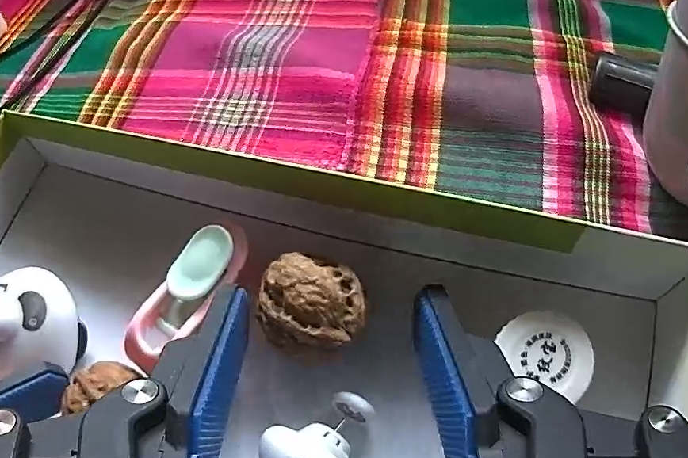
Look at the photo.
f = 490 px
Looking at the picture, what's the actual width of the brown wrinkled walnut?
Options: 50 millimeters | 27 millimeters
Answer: 27 millimeters
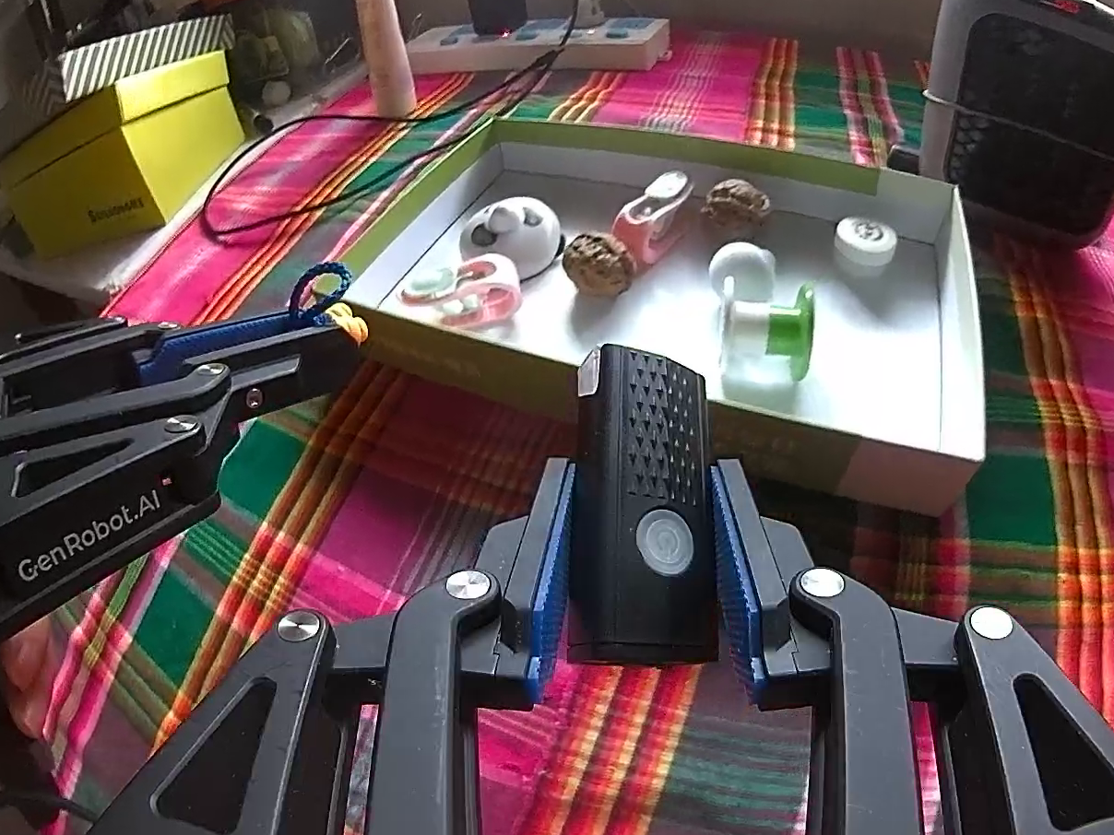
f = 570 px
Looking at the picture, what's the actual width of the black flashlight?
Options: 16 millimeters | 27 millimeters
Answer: 27 millimeters
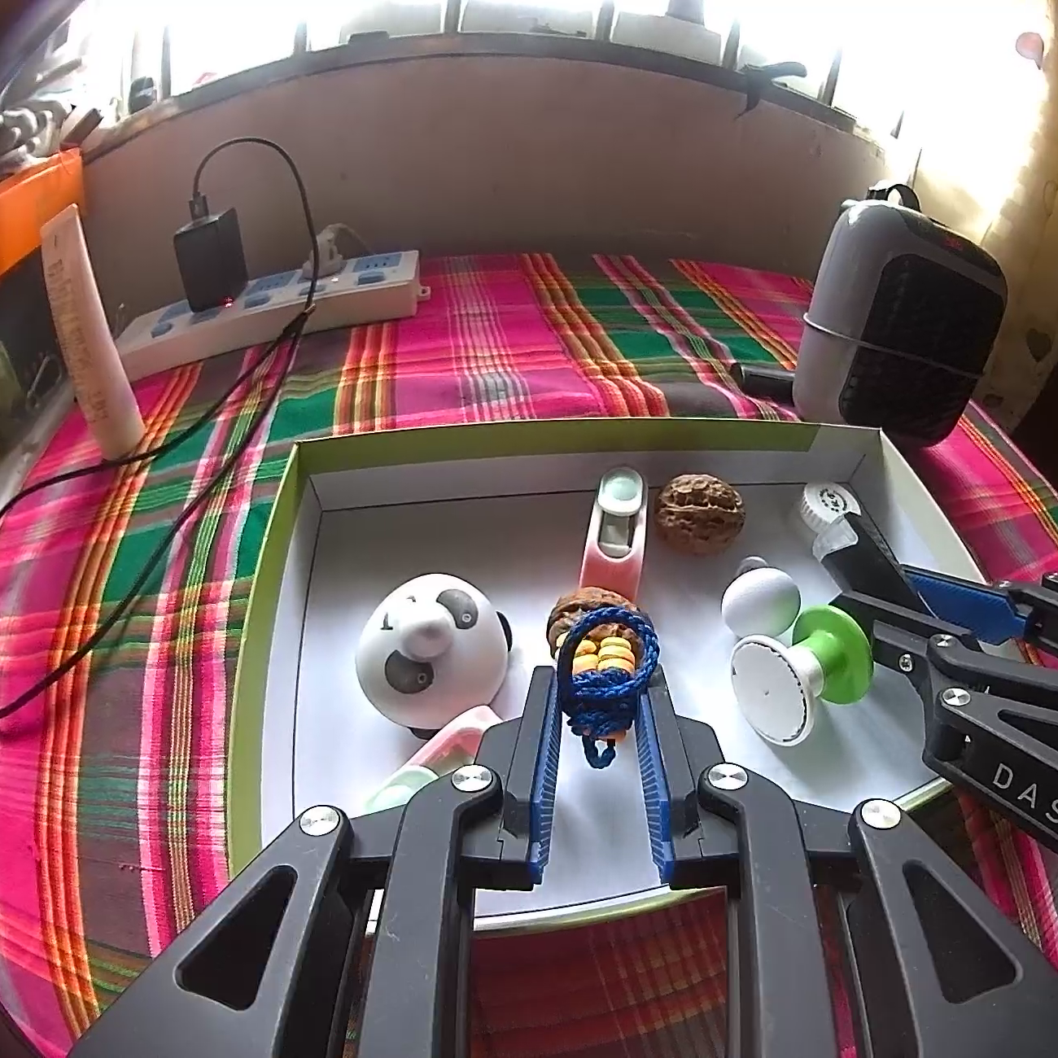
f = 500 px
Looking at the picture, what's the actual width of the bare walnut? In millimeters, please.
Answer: 32 millimeters.
